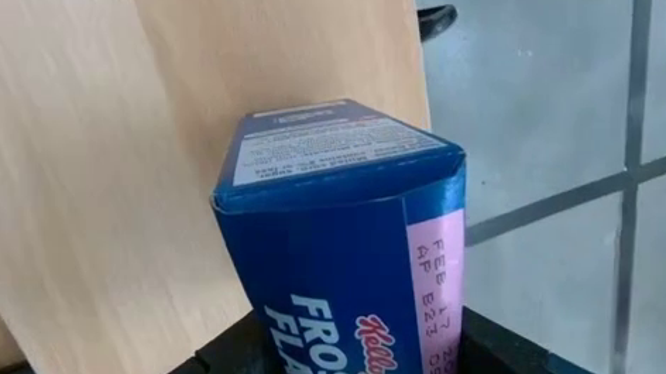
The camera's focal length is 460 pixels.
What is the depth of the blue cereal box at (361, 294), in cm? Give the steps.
Physical size ≈ 3.6 cm
Endpoints: (246, 294), (462, 294)
Size in the image = 462 − 246 = 216 px
Depth = focal length × physical size ÷ size in the image = 460 × 3.6 ÷ 216 = 7.7 cm
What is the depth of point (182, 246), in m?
0.193
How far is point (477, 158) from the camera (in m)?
1.434
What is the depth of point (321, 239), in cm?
6.8
